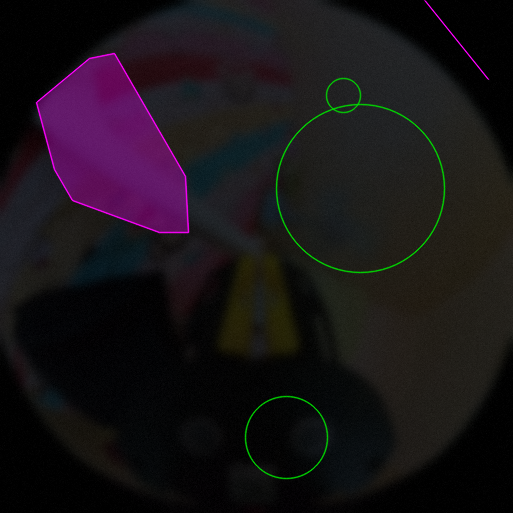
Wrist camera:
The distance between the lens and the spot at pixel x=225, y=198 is 39.8cm.
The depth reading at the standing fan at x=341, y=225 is 51.6cm.
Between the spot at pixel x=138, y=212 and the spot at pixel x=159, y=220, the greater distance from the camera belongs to the spot at pixel x=159, y=220.
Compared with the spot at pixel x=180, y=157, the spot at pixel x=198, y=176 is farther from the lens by 6.2cm.
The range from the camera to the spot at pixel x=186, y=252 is 32.8cm.
